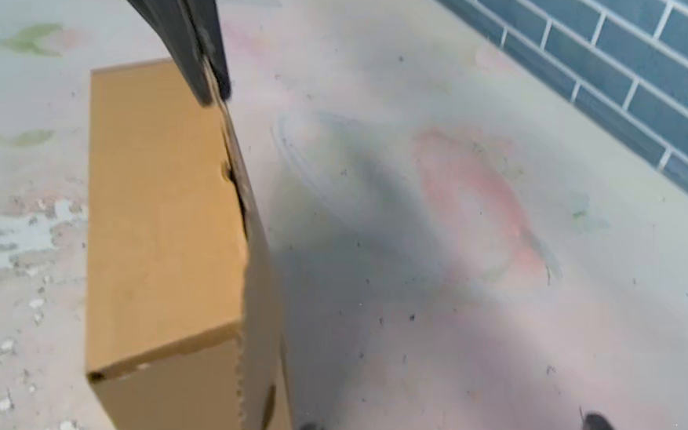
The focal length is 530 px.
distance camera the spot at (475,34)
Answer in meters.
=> Around 0.623 meters.
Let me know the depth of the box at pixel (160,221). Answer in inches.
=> Roughly 7.5 inches.
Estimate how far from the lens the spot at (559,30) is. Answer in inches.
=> I'd say 22.0 inches.
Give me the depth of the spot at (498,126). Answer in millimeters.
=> Somewhere near 506 millimeters.
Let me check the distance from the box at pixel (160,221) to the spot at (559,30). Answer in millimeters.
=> It comes to 520 millimeters.
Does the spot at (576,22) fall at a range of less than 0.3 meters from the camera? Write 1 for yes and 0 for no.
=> 0
